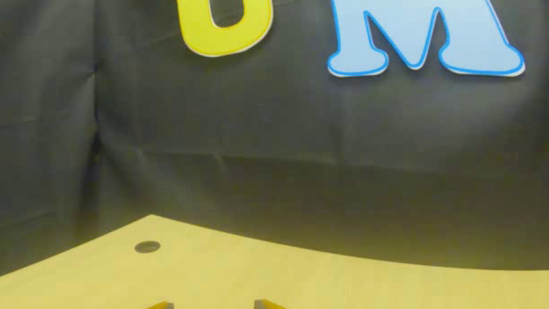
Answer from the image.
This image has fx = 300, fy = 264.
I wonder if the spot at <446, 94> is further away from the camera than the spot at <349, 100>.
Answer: no
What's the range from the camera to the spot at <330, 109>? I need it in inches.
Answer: 20.9 inches
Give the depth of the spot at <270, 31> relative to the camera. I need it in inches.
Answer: 22.5 inches
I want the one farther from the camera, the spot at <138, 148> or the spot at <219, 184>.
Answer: the spot at <138, 148>
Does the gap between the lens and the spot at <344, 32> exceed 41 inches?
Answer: no
